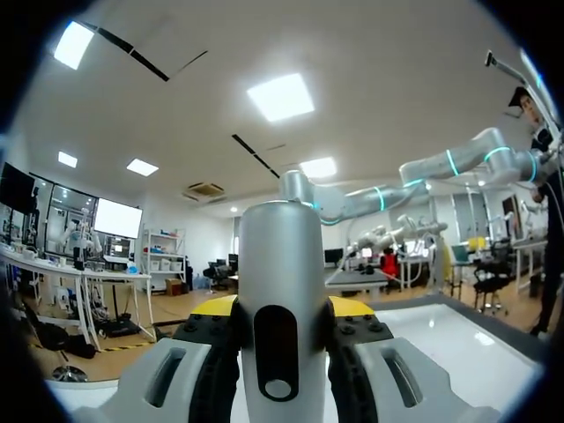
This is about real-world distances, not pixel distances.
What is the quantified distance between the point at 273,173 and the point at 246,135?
1267mm

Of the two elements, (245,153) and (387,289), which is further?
(387,289)

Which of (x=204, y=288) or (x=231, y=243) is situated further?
(x=231, y=243)

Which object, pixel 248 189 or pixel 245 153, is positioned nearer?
pixel 245 153

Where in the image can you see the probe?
(282, 273)

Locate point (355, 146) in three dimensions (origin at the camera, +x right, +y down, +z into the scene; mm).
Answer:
(1119, -1157, 2724)

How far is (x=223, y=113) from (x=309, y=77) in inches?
44.01

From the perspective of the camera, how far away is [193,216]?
514.6cm

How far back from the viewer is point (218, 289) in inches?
198.66

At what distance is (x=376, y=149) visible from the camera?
8.971 ft

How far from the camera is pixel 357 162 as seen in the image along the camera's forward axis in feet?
10.551

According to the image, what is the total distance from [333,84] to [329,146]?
123.2cm

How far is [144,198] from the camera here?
3822 millimetres

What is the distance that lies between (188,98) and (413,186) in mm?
2289

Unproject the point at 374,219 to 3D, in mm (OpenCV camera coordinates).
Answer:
(2531, 52, 4925)

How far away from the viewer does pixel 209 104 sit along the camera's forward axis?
5.805 ft

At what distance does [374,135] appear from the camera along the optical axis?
2385 mm

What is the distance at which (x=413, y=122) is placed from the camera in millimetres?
1941
